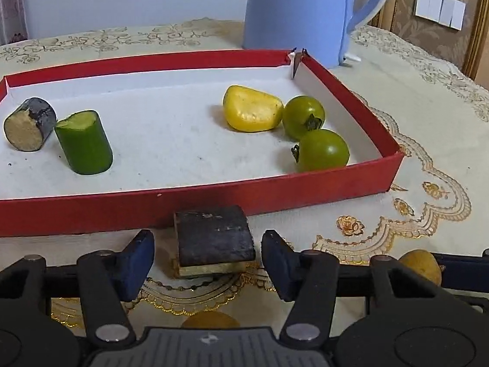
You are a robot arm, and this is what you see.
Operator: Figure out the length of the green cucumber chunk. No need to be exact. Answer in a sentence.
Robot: The span of the green cucumber chunk along its longest direction is 4 cm.
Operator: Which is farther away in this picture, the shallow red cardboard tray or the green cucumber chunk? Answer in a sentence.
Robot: Checking the shallow red cardboard tray against the green cucumber chunk, the farther from the camera turns out to be the green cucumber chunk.
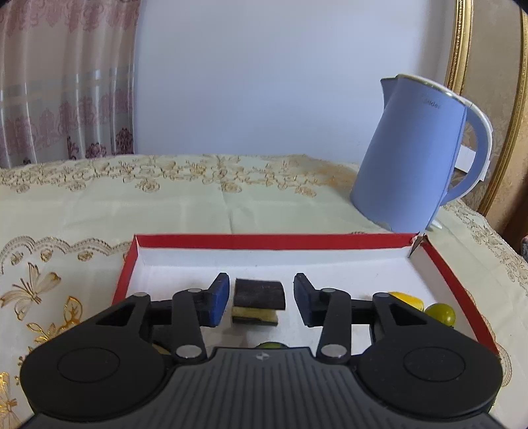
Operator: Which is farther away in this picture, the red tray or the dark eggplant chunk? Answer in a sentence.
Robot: Checking the red tray against the dark eggplant chunk, the farther from the camera turns out to be the red tray.
